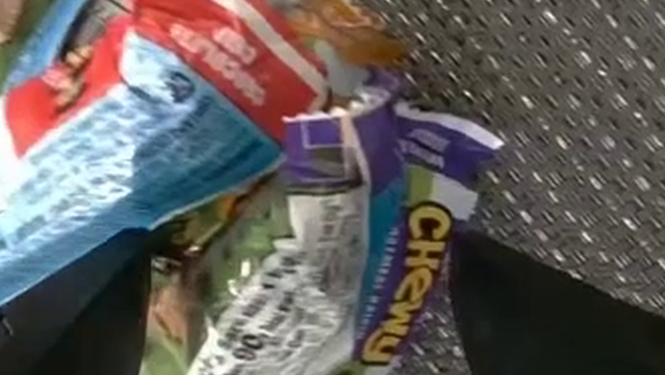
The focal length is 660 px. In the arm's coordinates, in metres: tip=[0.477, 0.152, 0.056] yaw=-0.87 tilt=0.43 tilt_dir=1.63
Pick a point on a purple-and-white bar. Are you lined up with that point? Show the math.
Purple-and-white bar: pixel (367, 281)
Going straight down, the gripper lands at: (301, 257)
Gap right in the image ≈ 0.012 m
Gap up in the image ≈ 0.000 m
Image right, in the arm's axes = (cos(yaw), sin(yaw)) = (cos(-0.87), sin(-0.87)) = (0.645, -0.764)
Image up, in the arm's axes = (-sin(yaw), cos(yaw)) = (0.764, 0.645)
Move = gap right × image right + gap up × image up = 0.012 × (0.645, -0.764) + 0.000 × (0.764, 0.645) = (0.008, -0.009) m
New position = tip + move = (0.477, 0.152) + (0.008, -0.009) = (0.485, 0.143) m
Distance to move = √(0.008² + (-0.009)²) = 0.012 m
Lined up (within 0.02 m)? 0.012 < 0.02, so yes
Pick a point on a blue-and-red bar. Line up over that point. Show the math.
Blue-and-red bar: pixel (37, 180)
Going straight down, the gripper lands at: (301, 257)
Gap right in the image ≈ -0.042 m
Gap up in the image ≈ 0.013 m
Image right, in the arm's axes = (cos(yaw), sin(yaw)) = (cos(-0.87), sin(-0.87)) = (0.645, -0.764)
Image up, in the arm's axes = (-sin(yaw), cos(yaw)) = (0.764, 0.645)
Move = gap right × image right + gap up × image up = -0.042 × (0.645, -0.764) + 0.013 × (0.764, 0.645) = (-0.017, 0.040) m
New position = tip + move = (0.477, 0.152) + (-0.017, 0.040) = (0.460, 0.192) m
Distance to move = √((-0.017)² + 0.040²) = 0.043 m
Lined up already (within 0.02 m)? 0.043 ≥ 0.02, so no
